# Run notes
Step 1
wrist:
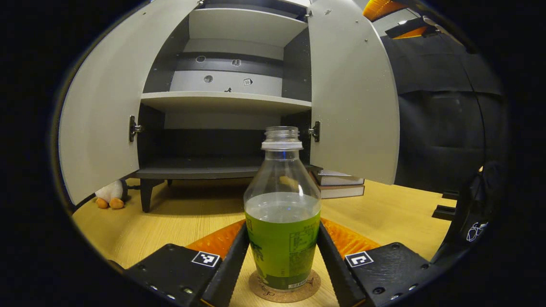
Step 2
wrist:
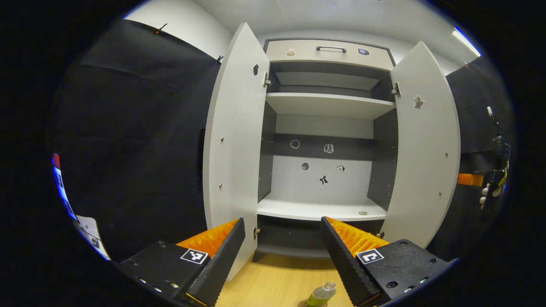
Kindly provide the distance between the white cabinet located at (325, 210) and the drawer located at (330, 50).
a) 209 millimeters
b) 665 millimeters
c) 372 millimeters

b

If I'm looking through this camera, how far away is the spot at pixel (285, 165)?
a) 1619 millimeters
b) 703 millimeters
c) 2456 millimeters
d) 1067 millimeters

b

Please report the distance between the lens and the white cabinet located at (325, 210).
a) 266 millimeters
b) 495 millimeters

b

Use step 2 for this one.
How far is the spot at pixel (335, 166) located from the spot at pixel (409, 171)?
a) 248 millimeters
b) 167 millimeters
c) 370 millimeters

c

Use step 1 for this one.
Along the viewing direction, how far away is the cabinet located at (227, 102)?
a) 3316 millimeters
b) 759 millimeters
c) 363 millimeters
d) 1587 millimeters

c

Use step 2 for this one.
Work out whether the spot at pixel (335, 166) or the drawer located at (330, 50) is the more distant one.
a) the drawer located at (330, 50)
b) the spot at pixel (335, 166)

b

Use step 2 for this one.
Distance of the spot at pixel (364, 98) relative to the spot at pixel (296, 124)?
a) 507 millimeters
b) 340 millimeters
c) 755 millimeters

b

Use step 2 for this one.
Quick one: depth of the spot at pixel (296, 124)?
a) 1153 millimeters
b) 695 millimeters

b

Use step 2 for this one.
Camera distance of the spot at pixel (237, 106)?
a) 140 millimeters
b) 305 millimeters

b

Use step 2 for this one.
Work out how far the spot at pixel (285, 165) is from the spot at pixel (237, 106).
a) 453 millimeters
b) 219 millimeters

a

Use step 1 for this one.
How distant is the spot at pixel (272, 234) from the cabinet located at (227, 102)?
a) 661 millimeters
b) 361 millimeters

b

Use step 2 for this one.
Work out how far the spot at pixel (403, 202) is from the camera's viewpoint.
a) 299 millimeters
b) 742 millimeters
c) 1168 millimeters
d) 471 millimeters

a

